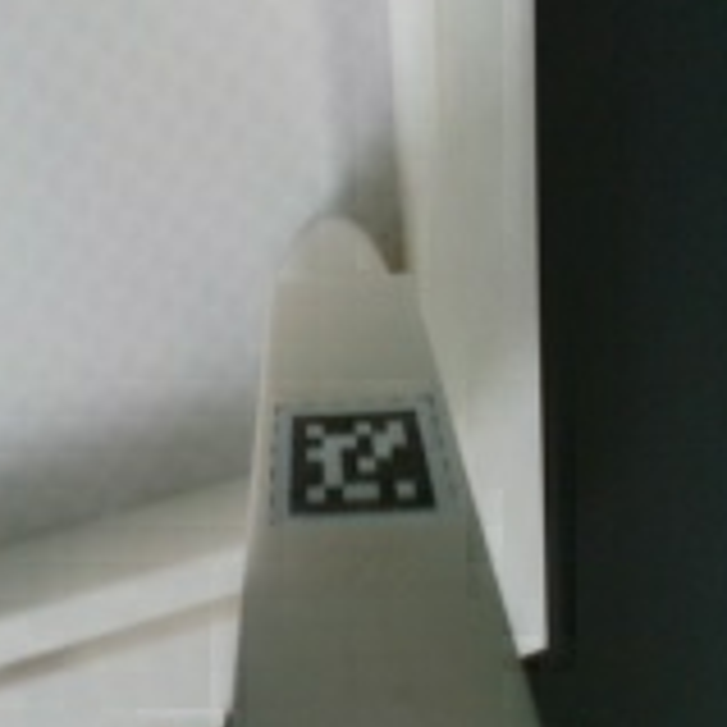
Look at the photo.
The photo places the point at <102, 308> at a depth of 18.1 cm.
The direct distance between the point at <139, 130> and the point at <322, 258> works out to 4.8 cm.
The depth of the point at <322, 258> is 17.3 cm.
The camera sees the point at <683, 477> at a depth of 20.9 cm.
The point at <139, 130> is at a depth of 17.5 cm.
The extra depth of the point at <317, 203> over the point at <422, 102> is 2.6 cm.
